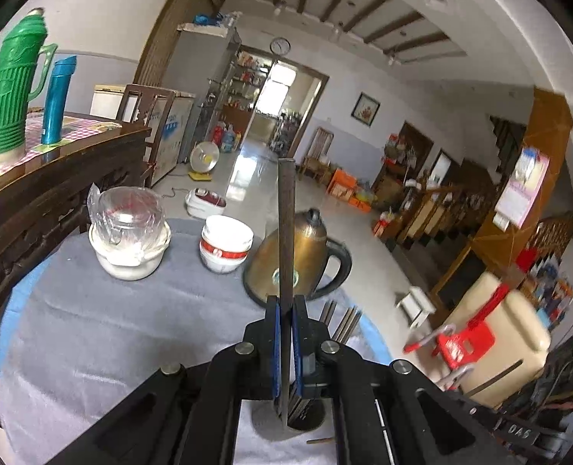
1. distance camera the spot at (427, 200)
270.5 cm
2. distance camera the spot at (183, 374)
6.2 cm
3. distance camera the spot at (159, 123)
118.0 cm
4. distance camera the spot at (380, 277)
222.8 cm
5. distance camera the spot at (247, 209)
234.1 cm
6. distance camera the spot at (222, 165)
318.9 cm
